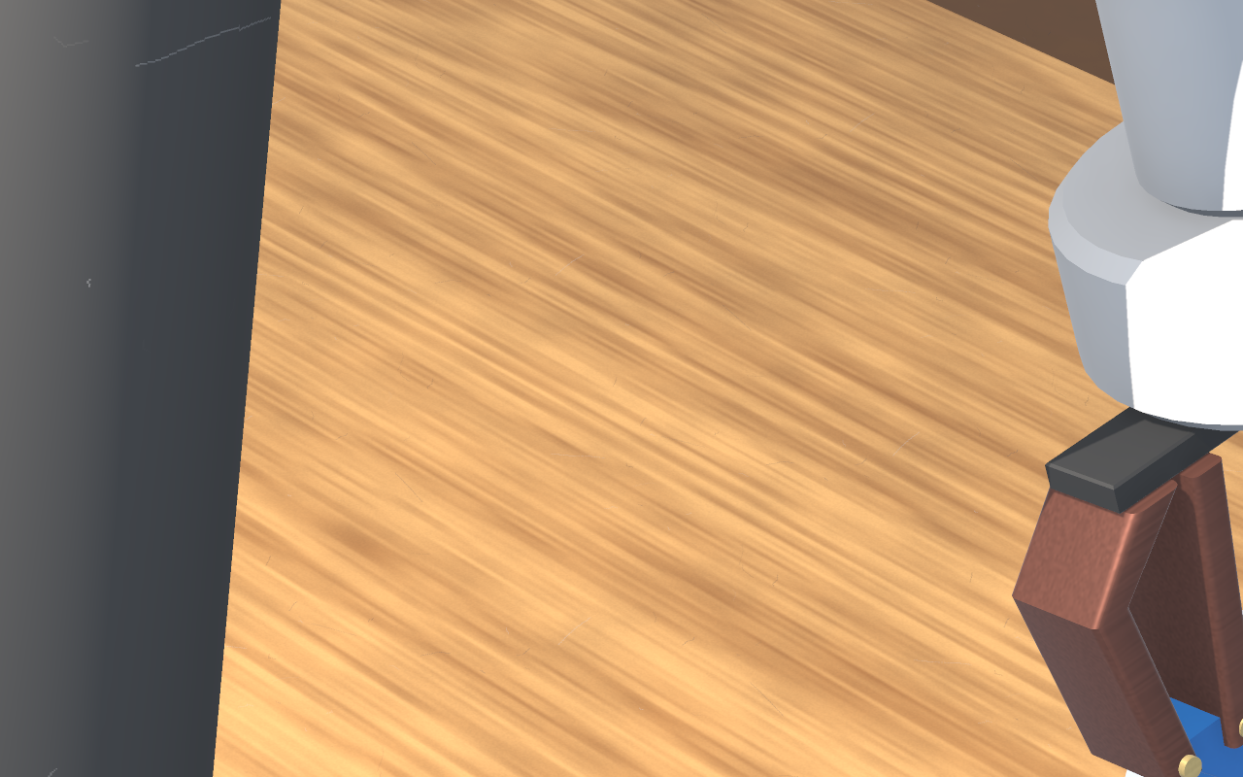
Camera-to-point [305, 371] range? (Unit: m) 1.378 m
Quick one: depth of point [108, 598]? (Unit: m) 0.684 m
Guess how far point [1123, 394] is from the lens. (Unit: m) 0.764 m
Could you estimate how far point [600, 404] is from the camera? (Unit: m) 1.368 m
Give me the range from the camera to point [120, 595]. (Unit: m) 0.684 m
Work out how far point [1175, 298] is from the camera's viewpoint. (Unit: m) 0.740 m
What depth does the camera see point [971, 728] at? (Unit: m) 1.227 m
